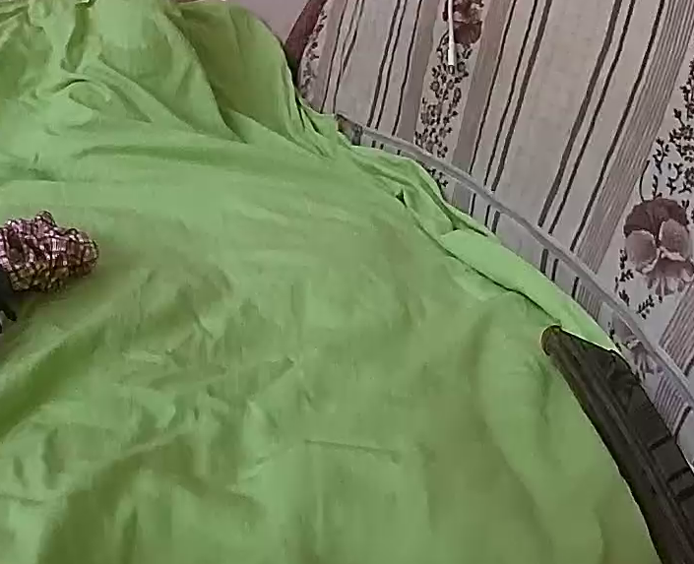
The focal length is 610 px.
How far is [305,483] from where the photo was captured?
0.669ft

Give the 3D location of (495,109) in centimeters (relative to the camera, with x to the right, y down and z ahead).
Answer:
(12.6, -14.4, 47.2)

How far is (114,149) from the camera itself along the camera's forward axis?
0.503 metres

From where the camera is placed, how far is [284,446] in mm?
245

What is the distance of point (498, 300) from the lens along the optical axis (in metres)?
0.402

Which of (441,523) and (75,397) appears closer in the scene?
(441,523)

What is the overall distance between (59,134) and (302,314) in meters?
0.327

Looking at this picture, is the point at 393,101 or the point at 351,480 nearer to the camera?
the point at 351,480

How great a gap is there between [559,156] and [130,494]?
0.361 metres

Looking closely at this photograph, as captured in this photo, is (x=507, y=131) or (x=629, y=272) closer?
(x=629, y=272)

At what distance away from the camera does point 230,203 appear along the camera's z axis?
1.526 feet

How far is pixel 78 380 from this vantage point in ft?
0.845

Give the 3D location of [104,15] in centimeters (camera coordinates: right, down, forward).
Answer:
(-23.4, -31.2, 59.1)

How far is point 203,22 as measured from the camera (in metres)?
0.675

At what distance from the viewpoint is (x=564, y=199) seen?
40.8 centimetres

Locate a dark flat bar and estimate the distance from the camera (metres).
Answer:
(641, 464), 0.254 metres

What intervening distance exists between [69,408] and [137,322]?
0.073 m

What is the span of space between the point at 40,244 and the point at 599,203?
344 mm
